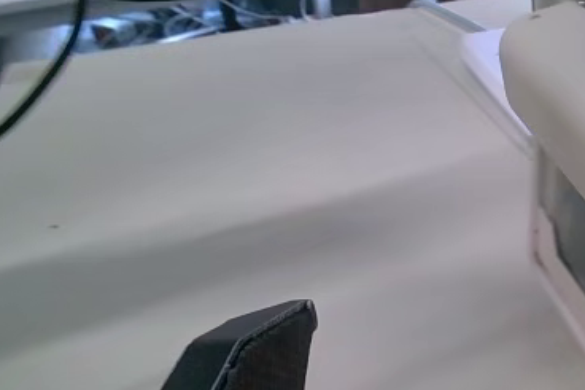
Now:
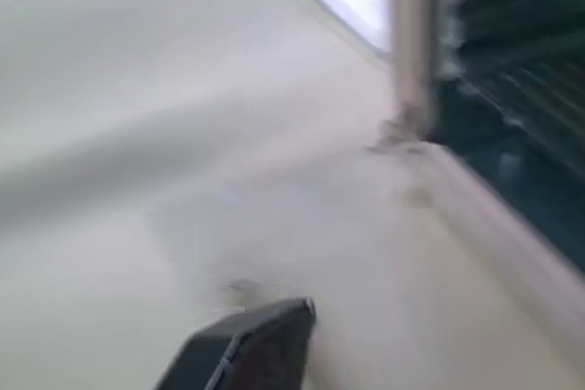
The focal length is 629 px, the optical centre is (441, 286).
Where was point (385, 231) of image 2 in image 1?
[499, 367]
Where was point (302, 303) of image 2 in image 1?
on the gripper
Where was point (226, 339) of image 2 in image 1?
on the gripper
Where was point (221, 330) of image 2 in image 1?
on the gripper
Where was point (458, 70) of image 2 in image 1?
out of view
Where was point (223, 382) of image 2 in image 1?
on the gripper
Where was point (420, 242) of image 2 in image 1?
out of view
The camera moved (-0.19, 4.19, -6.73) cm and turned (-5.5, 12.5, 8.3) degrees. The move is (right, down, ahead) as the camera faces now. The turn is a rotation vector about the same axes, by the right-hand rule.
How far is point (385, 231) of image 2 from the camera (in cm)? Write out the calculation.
In image 1: (499, 367)
Lens distortion: small
Without the rotation = (499, 367) rotated by (5.5, -12.5, -8.3) degrees = (368, 307)
Shift in y = 307 − 231 = 76 px
Pixels from centre = 307 − 286 = 21 px
Depth = (focal length × move down − pixels from centre × move ahead) / shift = (629 × 4.19 − 21 × (-6.73)) / 76 = (2635.51 − (-141.33)) / 76 = 2776.84 / 76 = 36.5 cm
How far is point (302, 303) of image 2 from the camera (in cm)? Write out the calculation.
In image 1: it moves with the camera, so can't triangulate
Depth by eye ≈ 9.9 cm
